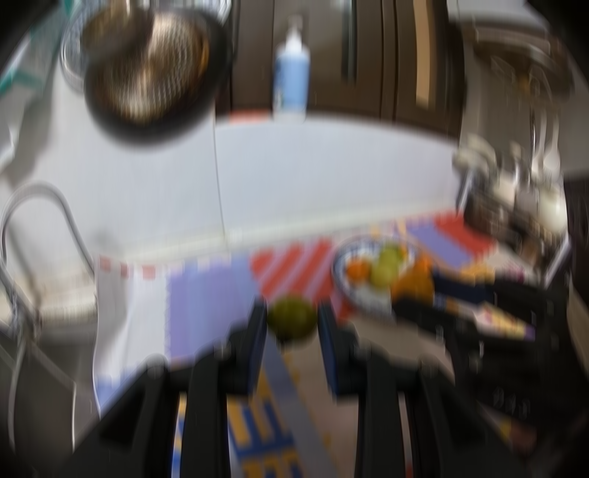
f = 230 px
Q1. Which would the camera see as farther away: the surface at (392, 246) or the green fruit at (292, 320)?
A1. the surface at (392, 246)

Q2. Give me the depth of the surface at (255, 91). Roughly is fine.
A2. 13 in

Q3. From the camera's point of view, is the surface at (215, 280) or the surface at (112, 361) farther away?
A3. the surface at (215, 280)

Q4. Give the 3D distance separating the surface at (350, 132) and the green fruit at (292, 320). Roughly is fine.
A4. 15 in

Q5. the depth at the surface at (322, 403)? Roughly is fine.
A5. 8 in

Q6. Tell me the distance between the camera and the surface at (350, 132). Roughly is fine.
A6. 14 in

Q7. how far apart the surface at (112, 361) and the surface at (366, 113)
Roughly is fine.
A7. 26 in

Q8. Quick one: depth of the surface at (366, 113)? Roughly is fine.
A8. 17 in

